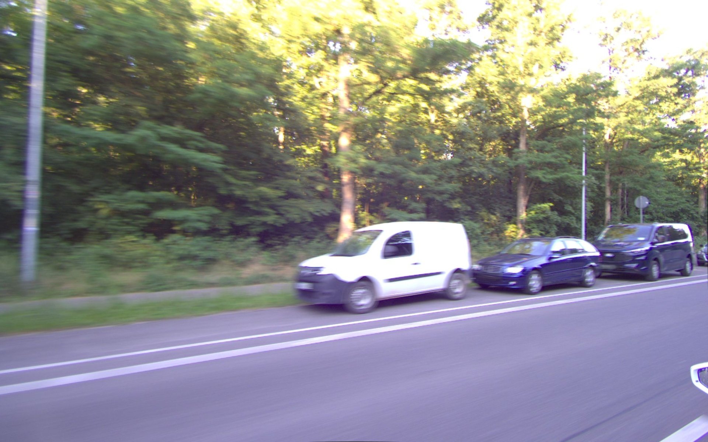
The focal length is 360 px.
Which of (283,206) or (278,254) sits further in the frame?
(283,206)

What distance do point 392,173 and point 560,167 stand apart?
1142 centimetres

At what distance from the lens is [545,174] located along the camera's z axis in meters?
20.1

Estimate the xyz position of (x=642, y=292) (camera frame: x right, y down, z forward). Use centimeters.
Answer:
(720, 167, 916)

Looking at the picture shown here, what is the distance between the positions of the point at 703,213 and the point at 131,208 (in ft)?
154

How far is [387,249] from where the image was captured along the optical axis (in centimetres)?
731

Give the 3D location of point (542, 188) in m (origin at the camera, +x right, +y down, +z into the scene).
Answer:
(11.34, -2.07, 22.12)

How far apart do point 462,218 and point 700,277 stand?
1000cm

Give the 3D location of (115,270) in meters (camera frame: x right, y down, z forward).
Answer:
(-6.77, 1.25, 10.21)

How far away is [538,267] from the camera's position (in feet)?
31.2

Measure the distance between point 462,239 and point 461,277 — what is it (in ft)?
2.94

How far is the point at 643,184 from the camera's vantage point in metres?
25.9

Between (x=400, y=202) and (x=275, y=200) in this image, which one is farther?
(x=400, y=202)

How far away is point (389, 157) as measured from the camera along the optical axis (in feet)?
53.3

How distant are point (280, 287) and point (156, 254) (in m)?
4.85

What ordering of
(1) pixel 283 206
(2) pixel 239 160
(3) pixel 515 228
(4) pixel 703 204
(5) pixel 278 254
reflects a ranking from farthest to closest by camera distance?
(4) pixel 703 204 → (3) pixel 515 228 → (2) pixel 239 160 → (1) pixel 283 206 → (5) pixel 278 254

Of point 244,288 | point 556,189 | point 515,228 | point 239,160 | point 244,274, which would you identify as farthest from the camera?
point 556,189

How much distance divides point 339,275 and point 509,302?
155 inches

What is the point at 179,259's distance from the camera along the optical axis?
11388 millimetres

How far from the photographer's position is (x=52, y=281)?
8952 mm

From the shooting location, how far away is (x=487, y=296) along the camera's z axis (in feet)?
28.4

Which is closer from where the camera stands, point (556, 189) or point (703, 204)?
point (556, 189)

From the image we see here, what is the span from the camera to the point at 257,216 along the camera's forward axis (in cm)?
1332
